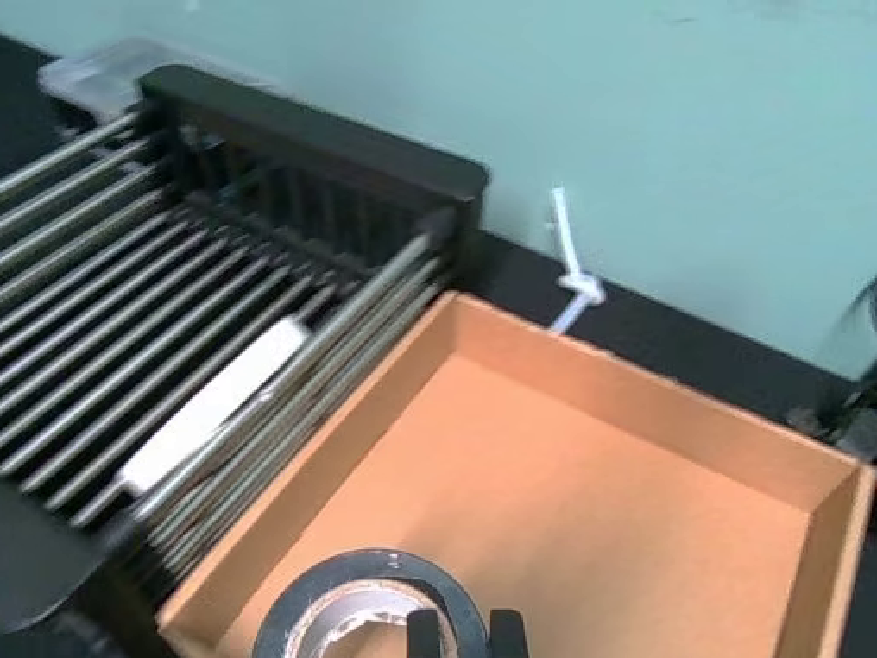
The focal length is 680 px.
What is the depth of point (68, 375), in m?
0.343
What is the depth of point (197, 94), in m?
0.363
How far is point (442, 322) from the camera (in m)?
0.334
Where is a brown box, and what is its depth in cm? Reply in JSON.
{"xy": [672, 539], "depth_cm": 29.3}
